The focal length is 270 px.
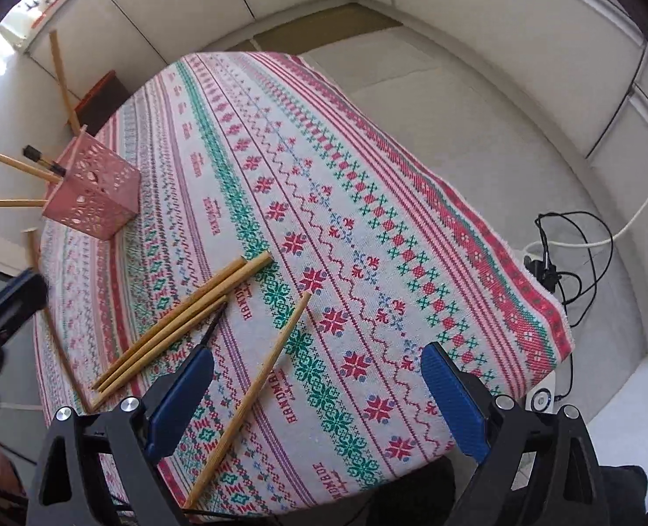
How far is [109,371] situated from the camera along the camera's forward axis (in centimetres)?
18.1

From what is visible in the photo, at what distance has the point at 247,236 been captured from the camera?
0.185m

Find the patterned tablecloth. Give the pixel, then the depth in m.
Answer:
(365, 204), 0.168 m

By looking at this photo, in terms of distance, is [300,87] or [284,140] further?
[300,87]

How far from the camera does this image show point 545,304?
0.128 metres

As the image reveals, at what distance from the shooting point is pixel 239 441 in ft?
0.465

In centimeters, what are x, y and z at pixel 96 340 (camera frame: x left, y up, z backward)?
(24.2, -8.0, -20.2)

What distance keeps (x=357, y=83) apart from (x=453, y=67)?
28.1 cm

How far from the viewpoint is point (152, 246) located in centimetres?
21.0

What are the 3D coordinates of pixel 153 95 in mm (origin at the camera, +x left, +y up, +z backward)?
(284, 288, -322)

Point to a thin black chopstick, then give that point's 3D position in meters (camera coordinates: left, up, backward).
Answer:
[214, 319], at (0.074, -0.038, -0.170)

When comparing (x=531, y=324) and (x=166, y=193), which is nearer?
(x=531, y=324)

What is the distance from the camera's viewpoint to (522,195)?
15.46 inches

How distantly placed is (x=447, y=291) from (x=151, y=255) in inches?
9.27

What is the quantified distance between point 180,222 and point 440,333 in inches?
8.46

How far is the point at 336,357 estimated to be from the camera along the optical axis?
0.145 metres

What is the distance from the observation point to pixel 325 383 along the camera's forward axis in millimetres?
142

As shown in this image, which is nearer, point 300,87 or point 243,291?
point 243,291

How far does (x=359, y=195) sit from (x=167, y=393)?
152 mm
